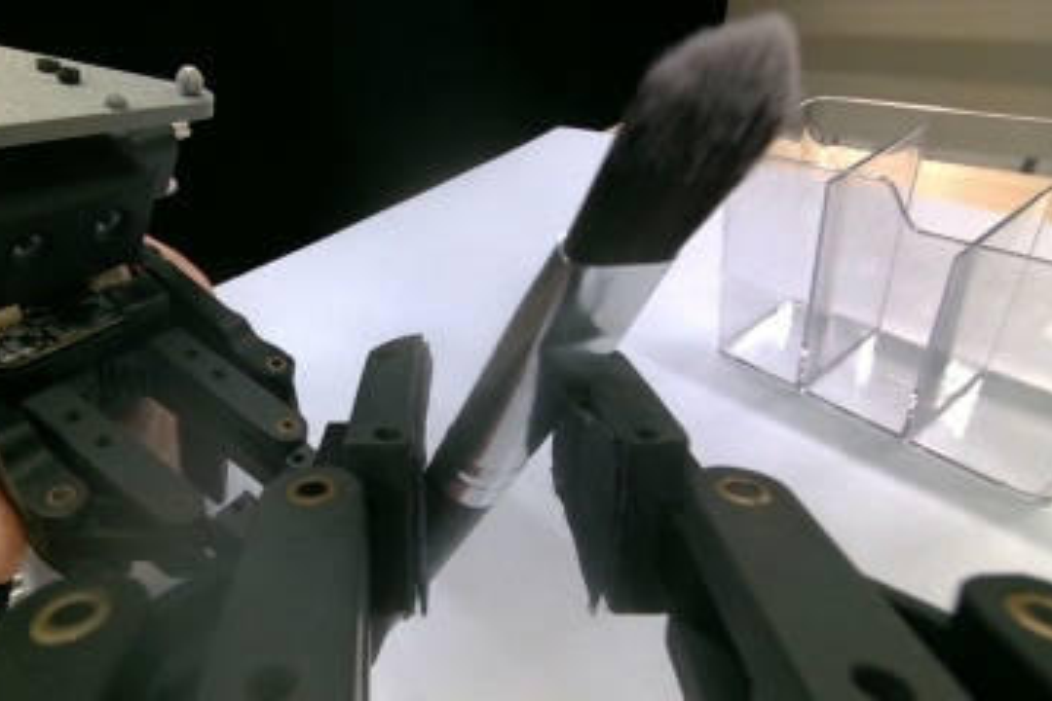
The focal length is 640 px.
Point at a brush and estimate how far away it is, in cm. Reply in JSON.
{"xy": [609, 258], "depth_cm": 6.7}
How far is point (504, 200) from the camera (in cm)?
48.1
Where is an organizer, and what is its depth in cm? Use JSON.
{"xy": [892, 211], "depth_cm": 19.8}
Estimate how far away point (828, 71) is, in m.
1.35
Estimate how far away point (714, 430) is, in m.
0.26
